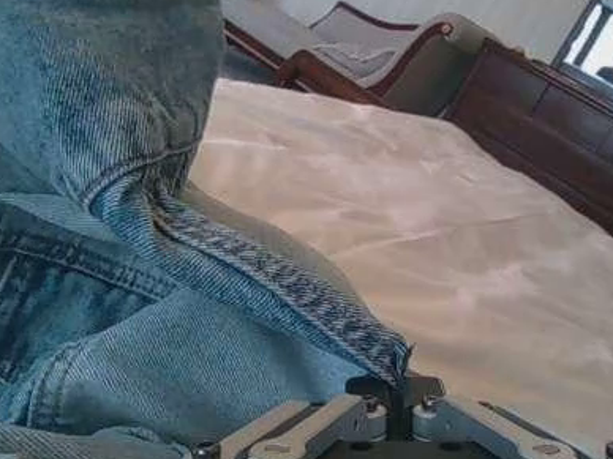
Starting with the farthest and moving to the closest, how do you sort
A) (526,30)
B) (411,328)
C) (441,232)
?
(526,30), (441,232), (411,328)

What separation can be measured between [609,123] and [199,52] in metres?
2.854

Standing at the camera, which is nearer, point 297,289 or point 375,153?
point 297,289

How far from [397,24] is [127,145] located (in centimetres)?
375.6

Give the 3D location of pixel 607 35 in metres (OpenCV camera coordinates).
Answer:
(1.554, -1.008, 3.082)

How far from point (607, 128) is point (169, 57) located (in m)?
2.865

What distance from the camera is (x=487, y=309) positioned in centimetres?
63.0

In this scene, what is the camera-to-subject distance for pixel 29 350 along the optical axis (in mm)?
271

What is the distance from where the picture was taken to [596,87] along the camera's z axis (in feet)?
10.266

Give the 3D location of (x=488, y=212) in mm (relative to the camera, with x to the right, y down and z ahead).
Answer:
(302, -29, 1004)

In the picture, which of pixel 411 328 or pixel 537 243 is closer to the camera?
pixel 411 328

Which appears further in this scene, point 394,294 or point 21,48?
point 394,294

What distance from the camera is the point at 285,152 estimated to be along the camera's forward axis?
798 millimetres

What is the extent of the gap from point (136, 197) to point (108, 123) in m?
0.030

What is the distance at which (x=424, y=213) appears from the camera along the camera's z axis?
83.3 centimetres

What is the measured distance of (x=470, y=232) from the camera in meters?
0.867

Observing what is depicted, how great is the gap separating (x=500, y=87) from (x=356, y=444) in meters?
3.085

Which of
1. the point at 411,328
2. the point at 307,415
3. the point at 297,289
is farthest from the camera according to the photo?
the point at 411,328

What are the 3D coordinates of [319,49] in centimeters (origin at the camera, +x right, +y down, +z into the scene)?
(7.7, -96.4, 333.9)

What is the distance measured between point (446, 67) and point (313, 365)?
3.173m

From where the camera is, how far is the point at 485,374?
54.4 centimetres

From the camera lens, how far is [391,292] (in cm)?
60.0

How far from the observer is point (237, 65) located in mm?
3884
